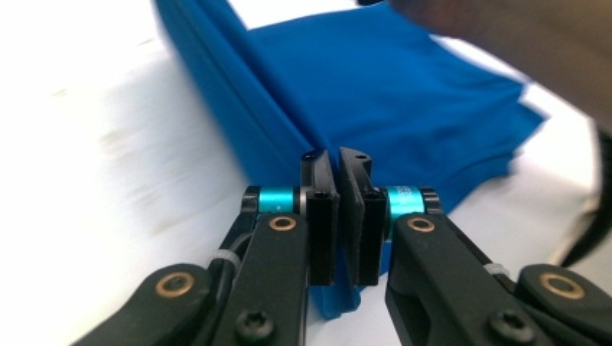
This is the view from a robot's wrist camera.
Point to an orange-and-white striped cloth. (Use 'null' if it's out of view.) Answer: null
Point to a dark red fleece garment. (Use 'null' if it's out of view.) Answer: null
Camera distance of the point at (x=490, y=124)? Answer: The z-distance from the camera to the point at (x=490, y=124) is 262 mm.
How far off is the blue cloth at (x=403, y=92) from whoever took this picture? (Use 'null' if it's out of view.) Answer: The distance from the camera to the blue cloth at (x=403, y=92) is 266 mm.
